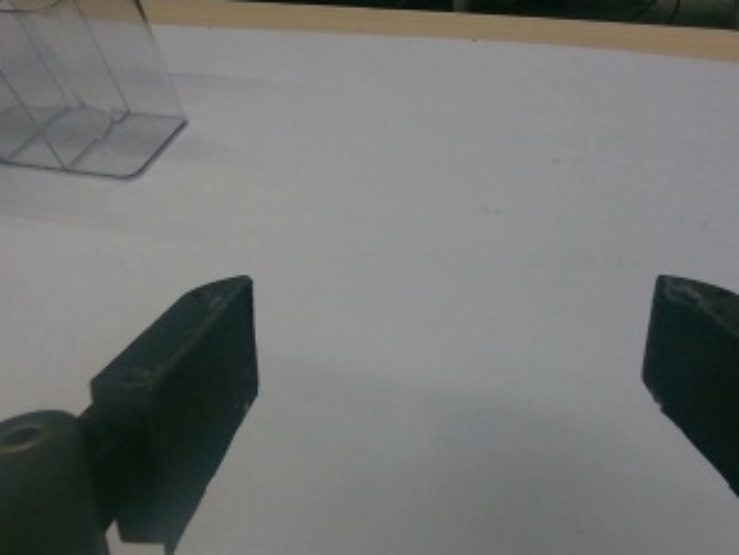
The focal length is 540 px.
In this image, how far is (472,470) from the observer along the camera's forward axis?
0.17m

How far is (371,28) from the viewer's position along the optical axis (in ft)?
1.40

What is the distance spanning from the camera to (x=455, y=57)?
33.7 cm

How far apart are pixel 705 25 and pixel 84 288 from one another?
1924 mm

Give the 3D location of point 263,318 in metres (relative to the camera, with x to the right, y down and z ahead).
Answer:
(-0.041, 0.016, 0.215)

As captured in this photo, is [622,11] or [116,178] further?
[622,11]

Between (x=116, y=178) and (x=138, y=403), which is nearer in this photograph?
(x=138, y=403)

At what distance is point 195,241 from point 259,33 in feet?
0.71

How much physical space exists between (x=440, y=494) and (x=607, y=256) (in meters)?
0.12

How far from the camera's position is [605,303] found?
0.660ft

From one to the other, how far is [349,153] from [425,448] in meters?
0.17

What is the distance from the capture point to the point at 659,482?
156mm

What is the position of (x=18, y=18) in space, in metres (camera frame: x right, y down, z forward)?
(-0.140, -0.104, 0.220)

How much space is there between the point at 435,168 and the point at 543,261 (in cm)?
7.8

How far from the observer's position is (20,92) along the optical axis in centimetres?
25.5

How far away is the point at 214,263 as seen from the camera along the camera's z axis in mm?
238

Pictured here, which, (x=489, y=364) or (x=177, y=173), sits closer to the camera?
(x=489, y=364)

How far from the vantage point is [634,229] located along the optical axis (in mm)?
224

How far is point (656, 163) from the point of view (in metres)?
0.25

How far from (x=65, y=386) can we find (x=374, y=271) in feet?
0.41

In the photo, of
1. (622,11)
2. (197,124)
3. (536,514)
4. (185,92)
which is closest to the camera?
(536,514)

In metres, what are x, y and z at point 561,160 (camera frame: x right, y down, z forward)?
(0.095, -0.058, 0.260)

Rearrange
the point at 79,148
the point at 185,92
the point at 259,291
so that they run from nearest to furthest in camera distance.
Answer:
1. the point at 259,291
2. the point at 79,148
3. the point at 185,92
